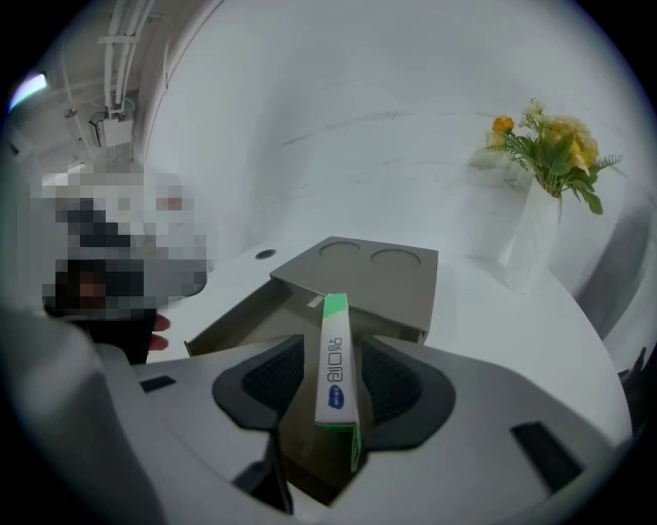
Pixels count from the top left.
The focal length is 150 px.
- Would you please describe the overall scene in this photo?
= A wide fisheye view shows a gripper with two black fingers above a white table, with a slim white and green carton between them and a grey-brown box beyond. A white vase of yellow flowers stands on the right in front of a pale, marble-like wall. On the left, part of the picture is pixelated, and some fingertips can be seen near it.
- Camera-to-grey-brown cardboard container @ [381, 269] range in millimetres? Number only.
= 212
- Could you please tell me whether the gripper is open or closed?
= Closed around an object
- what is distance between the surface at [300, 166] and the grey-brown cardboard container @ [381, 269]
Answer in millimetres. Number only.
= 341
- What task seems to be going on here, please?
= Moving a small carton into or out of a box
